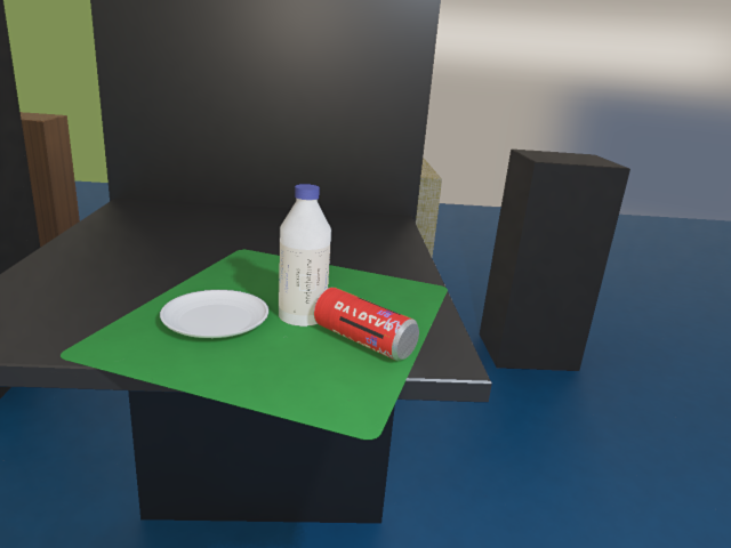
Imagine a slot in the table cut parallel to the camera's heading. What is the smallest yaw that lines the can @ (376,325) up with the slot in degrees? 53
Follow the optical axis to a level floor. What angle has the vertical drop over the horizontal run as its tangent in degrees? 22
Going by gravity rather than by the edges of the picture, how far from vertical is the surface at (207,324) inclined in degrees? 90
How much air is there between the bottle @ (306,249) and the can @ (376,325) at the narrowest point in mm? 5
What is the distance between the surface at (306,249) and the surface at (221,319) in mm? 150
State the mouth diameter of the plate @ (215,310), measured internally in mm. 129
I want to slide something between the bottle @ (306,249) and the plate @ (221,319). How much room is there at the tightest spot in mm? 15
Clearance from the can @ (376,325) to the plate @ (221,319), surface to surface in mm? 61
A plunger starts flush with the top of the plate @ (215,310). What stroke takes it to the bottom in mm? 12
